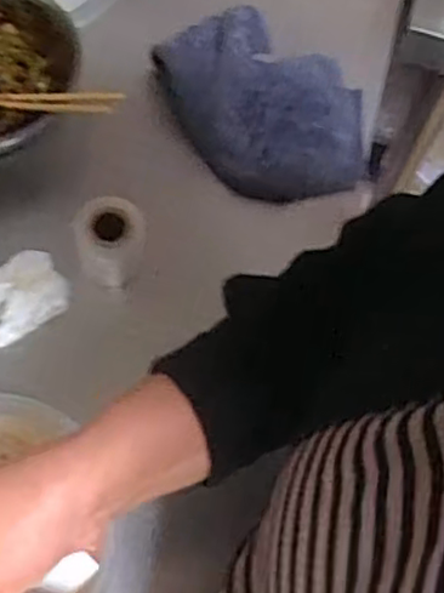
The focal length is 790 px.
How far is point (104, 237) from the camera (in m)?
0.610
